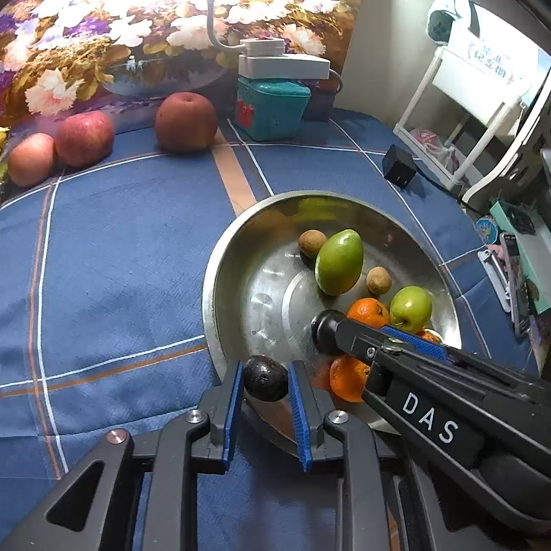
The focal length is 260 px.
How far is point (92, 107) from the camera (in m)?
0.218
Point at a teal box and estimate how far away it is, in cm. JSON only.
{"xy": [271, 108], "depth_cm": 25.9}
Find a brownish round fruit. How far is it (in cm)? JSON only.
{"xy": [185, 122], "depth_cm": 22.4}
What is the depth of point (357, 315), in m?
0.187
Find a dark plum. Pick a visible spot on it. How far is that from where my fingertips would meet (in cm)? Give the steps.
Where the fingertips would meet: pixel (262, 365), depth ≈ 13.1 cm
Dark plum: pixel (265, 378), depth ≈ 11.9 cm
Forward = object depth − fingertip depth = 11.9 − 13.1 = -1.2 cm
Right of the fingertips ≈ 0.1 cm
Down from the fingertips ≈ 0.3 cm
Total distance = √(forward² + right² + down²) = √((-1.2)² + 0.1² + 0.3²) = 1.2 cm
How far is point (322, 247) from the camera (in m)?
0.200
